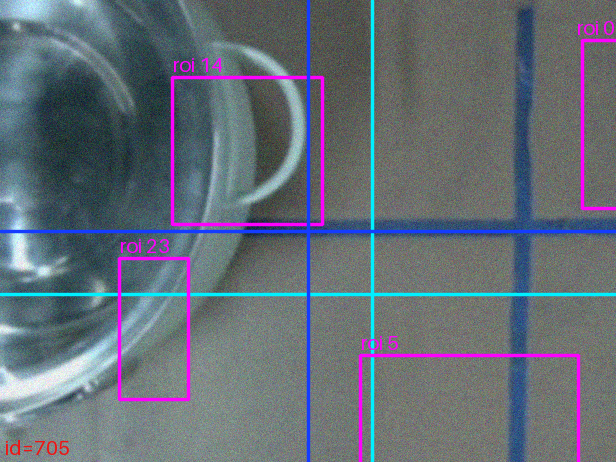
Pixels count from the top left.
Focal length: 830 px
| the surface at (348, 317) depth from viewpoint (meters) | 0.484 |
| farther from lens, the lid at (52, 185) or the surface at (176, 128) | lid at (52, 185) |
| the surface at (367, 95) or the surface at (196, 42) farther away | surface at (367, 95) |
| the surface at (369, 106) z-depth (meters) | 0.475 |
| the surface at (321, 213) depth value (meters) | 0.481 |
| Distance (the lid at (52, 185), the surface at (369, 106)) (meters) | 0.177 |
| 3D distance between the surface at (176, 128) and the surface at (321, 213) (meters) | 0.140 |
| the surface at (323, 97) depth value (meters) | 0.476 |
